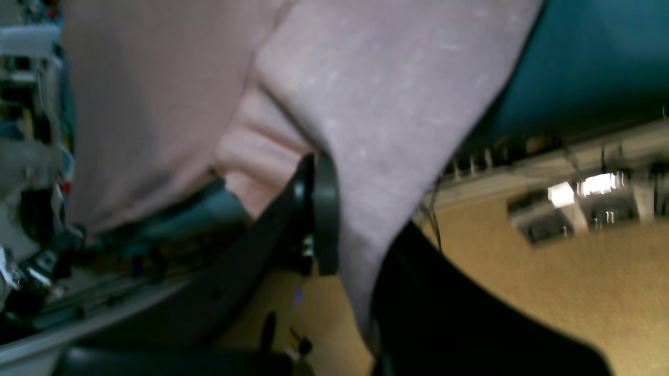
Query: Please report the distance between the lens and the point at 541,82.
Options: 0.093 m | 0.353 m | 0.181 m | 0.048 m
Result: 0.093 m
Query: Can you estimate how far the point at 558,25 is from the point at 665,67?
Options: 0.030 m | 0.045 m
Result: 0.030 m
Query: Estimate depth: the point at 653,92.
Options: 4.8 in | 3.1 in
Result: 3.1 in
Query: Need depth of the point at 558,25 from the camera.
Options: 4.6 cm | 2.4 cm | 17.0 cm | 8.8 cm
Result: 8.8 cm
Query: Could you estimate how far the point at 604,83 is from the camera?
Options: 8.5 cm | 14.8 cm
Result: 8.5 cm
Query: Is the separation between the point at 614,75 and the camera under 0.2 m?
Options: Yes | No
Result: Yes
